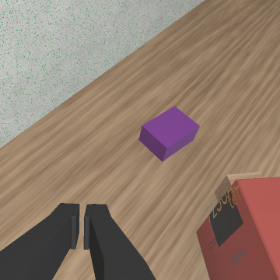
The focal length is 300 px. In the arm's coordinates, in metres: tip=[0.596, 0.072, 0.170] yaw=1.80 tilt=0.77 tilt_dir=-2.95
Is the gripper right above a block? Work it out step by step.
Block: pixel (168, 133)
Where the gripper would land, going straight down: (83, 270)
Error right in the image ≈ 0.069 m
Error up in the image ≈ 0.114 m
Image right, in the arm's axes = (cos(yaw), sin(yaw)) = (cos(1.80), sin(1.80)) = (-0.227, 0.974)
Image up, in the arm's axes = (-sin(yaw), cos(yaw)) = (-0.974, -0.227)
Move = error right × image right + error up × image up = 0.069 × (-0.227, 0.974) + 0.114 × (-0.974, -0.227) = (-0.127, 0.041) m
Goal = tip + move = (0.596, 0.072) + (-0.127, 0.041) = (0.469, 0.113) m
Length of the move = √((-0.127)² + 0.041²) = 0.133 m
Lined up (within 0.02 m)? 0.133 ≥ 0.02, so no
